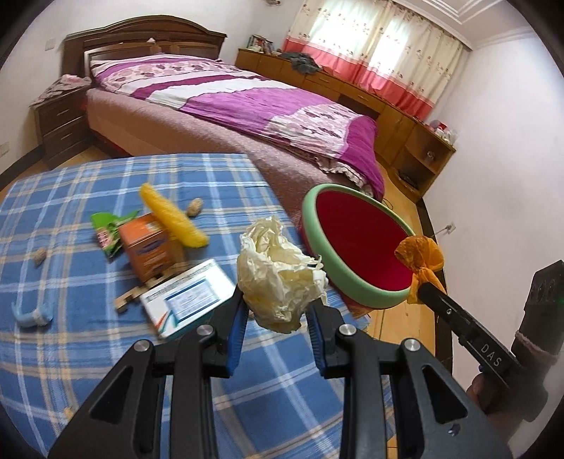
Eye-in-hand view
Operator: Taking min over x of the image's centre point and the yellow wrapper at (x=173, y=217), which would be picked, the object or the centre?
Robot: The object
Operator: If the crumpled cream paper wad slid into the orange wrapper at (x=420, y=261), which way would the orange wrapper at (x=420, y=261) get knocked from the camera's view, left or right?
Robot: Right
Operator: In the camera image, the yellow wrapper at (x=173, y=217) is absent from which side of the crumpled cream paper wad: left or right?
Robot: Right
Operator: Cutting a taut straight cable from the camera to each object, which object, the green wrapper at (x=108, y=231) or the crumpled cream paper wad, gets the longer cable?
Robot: The green wrapper
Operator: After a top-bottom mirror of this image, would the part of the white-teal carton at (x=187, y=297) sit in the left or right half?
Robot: Left
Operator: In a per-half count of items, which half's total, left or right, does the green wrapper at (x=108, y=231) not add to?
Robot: Right
